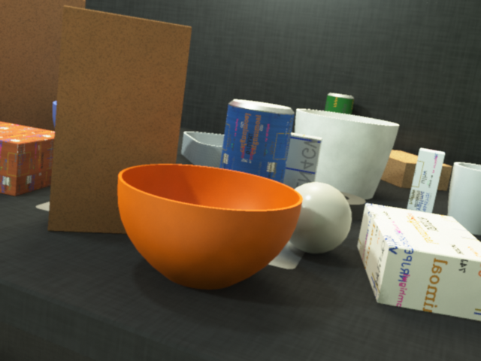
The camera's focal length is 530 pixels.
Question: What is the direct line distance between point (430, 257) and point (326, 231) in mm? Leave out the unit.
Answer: 95

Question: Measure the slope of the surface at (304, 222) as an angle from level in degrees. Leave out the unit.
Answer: 88

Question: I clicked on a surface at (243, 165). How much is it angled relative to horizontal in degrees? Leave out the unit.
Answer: 90

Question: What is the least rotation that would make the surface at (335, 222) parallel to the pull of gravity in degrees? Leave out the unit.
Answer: 10

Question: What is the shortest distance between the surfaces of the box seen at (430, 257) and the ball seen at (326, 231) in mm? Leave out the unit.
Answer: 16

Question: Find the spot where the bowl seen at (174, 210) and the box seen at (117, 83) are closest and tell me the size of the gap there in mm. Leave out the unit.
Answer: 19

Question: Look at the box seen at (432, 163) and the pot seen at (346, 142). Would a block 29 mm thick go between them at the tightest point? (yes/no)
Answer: yes

